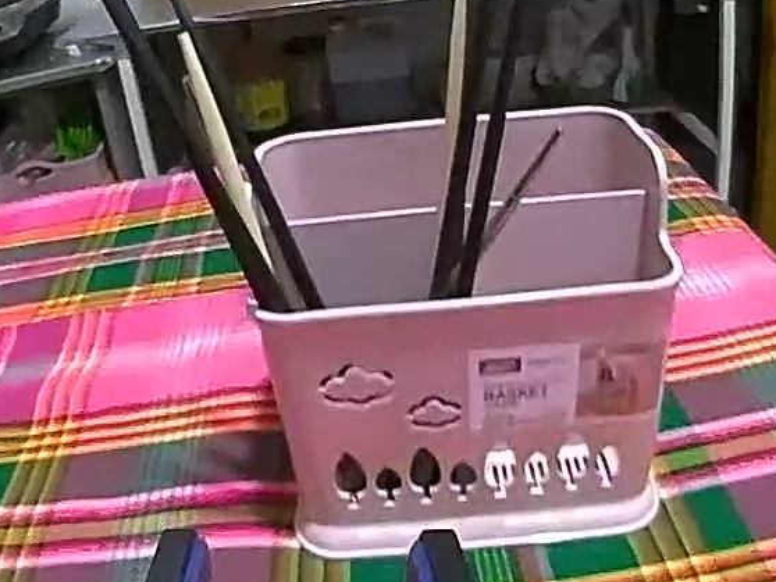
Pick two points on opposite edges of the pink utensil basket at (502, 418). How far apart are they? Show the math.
Real span: about 13.9 cm
Edge pixels: (265, 352), (672, 314)
Span in the image = sqrt((672 - 265)^2 + (352 - 314)^2) = 409 px
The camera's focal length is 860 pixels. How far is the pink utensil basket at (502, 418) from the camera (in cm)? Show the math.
Distance = focal length * real span / span in the image = 860 * 13.9 / 409 = 29.2 cm
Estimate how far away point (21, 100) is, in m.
1.390
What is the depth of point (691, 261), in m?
0.476
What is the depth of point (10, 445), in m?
0.432
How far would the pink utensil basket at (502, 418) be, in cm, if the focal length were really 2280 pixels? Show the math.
Distance = focal length * real span / span in the image = 2280 * 13.9 / 409 = 77.5 cm
